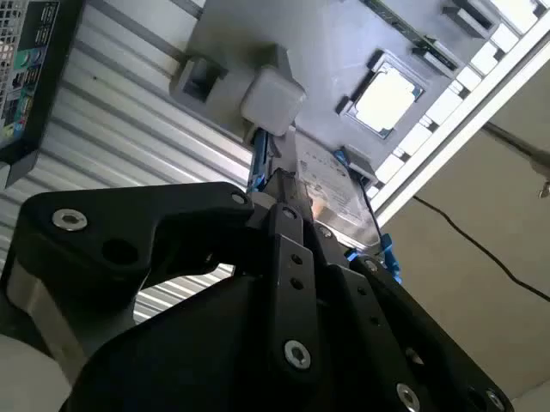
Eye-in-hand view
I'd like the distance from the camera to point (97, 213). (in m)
Approximately 0.078 meters.
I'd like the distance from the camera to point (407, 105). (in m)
Approximately 0.306 meters.
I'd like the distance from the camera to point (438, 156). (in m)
Approximately 0.352 meters.
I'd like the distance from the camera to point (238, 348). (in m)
Approximately 0.071 meters.
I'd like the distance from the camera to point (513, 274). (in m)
Approximately 1.550 meters.
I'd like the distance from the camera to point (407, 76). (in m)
Approximately 0.300 meters.
